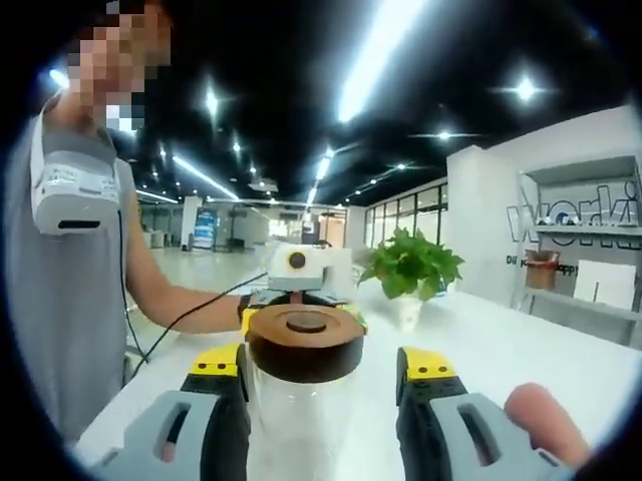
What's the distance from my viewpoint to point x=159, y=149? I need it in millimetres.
2916 millimetres
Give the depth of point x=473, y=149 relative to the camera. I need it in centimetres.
243.8 centimetres
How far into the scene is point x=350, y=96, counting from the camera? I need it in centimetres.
188.8 centimetres
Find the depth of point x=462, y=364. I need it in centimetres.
34.0 centimetres
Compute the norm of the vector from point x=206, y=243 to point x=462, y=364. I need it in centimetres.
607.4 centimetres
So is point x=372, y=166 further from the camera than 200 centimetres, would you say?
yes
